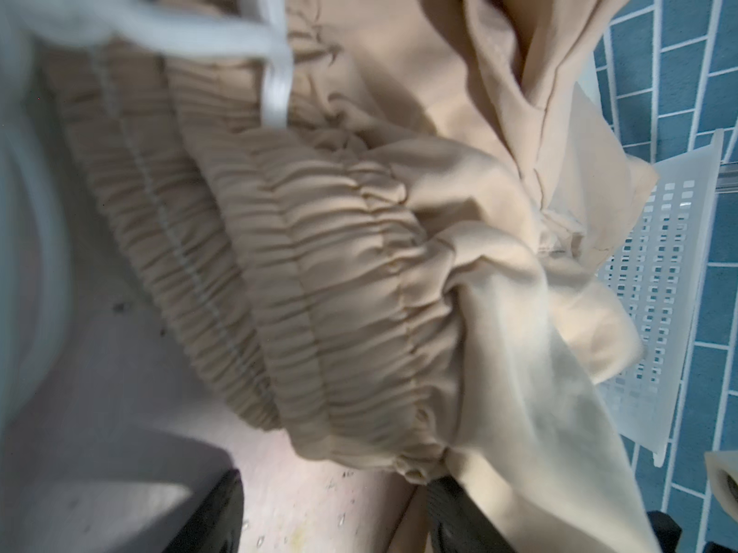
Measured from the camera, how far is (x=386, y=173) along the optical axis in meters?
0.079

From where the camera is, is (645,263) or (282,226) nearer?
(282,226)

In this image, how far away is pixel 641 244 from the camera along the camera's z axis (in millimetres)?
410

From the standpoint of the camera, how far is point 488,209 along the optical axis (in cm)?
9.8

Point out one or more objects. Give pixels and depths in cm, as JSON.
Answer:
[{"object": "white perforated basket", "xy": [649, 267], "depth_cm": 40.0}]

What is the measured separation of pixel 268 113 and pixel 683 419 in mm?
778

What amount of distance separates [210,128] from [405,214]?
0.046 m

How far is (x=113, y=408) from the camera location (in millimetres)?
63

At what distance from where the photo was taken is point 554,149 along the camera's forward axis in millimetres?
154

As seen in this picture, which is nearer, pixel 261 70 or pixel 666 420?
pixel 261 70

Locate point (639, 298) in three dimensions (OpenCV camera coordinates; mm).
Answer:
(311, 26, 402)

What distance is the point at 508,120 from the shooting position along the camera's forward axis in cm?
12.9

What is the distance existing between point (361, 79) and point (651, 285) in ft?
1.458

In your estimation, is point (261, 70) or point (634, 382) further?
point (634, 382)

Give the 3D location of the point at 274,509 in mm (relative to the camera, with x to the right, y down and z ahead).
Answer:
(-34, 78, 102)

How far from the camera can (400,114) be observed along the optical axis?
10.7 cm

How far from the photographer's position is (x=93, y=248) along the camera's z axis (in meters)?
0.059

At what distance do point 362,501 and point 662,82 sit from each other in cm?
61.3
